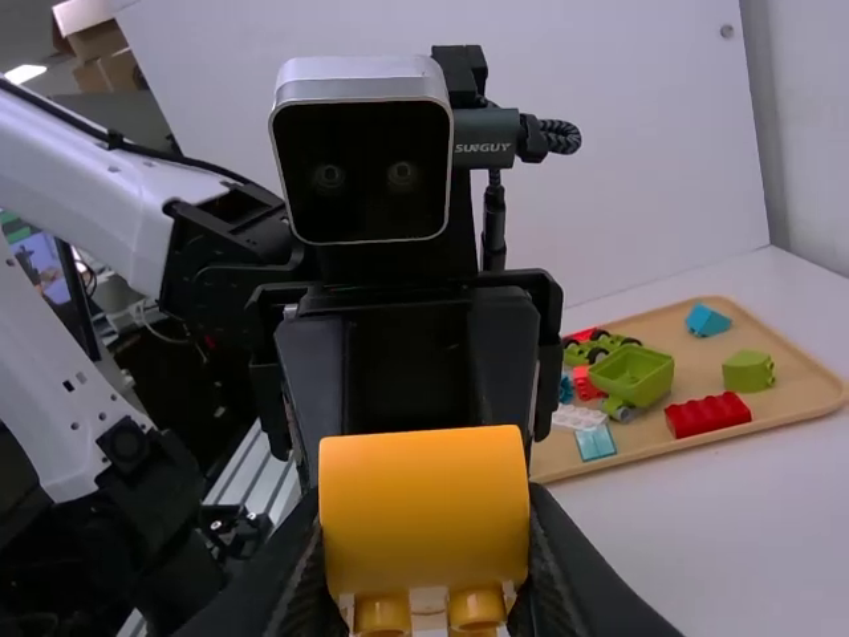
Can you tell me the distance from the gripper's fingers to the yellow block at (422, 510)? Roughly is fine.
About 2 cm from the yellow block at (422, 510).
